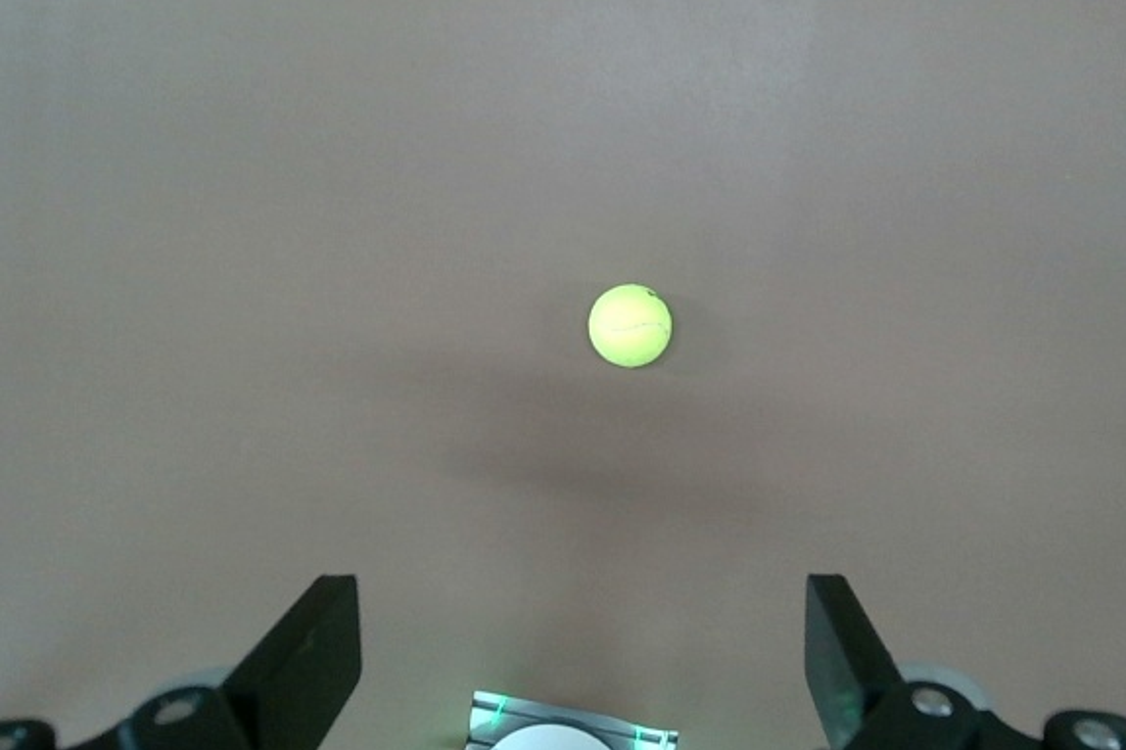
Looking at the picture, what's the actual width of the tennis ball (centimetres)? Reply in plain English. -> The estimated width of the tennis ball is 6.5 cm.
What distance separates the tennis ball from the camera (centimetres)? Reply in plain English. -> The camera's distance to the tennis ball comes out to 59.2 cm.
